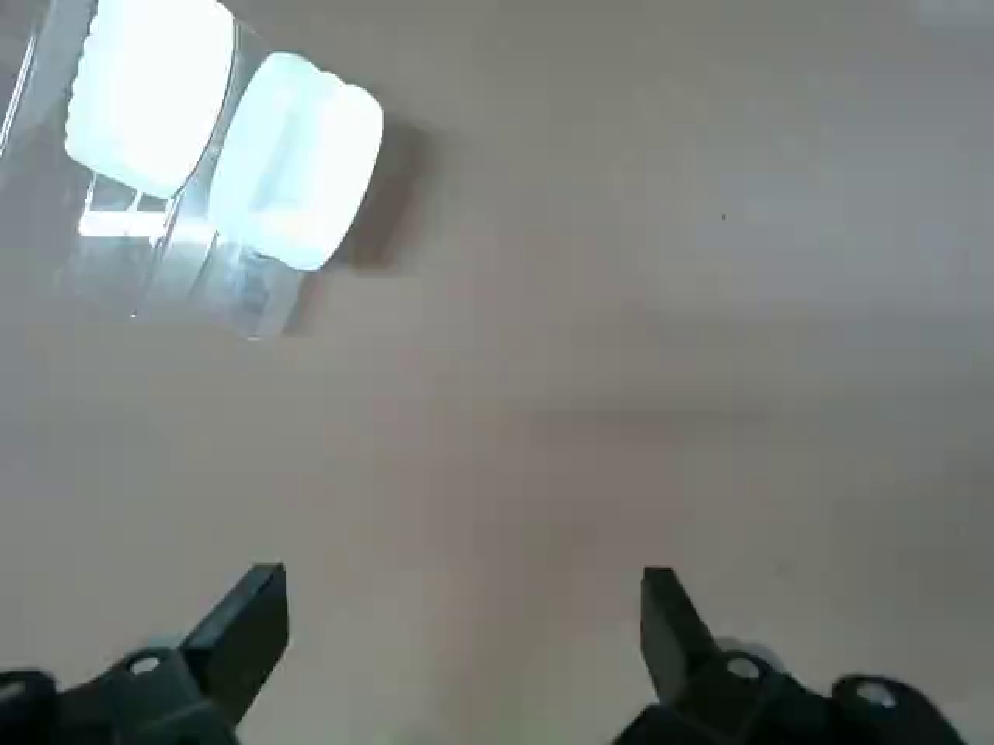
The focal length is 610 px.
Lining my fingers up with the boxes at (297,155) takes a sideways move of sixteen centimetres left.
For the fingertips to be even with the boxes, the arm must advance thirty-five centimetres.
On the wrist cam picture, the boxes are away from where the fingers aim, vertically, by nineteen centimetres up.
